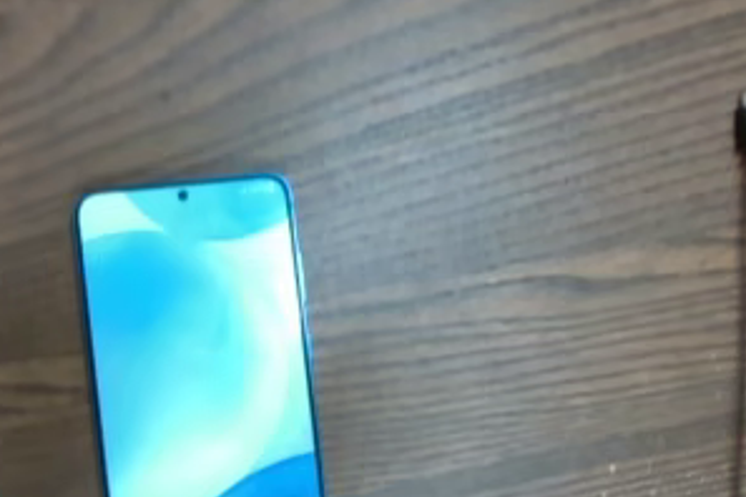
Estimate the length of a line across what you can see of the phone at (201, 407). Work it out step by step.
True size ≈ 7.4 cm
Opposite edges: (97, 419), (312, 396)
Size in the image = √((312 - 97)² + (419 - 396)²) = 216 px
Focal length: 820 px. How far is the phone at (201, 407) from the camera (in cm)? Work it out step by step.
Depth = focal length × true size / size in the image = 820 × 7.4 / 216 = 28.1 cm
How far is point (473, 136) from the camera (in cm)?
31.4
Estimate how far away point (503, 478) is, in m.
0.312
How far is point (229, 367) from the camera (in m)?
0.287
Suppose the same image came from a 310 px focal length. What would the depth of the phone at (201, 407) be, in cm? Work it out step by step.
Depth = focal length × true size / size in the image = 310 × 7.4 / 216 = 10.6 cm
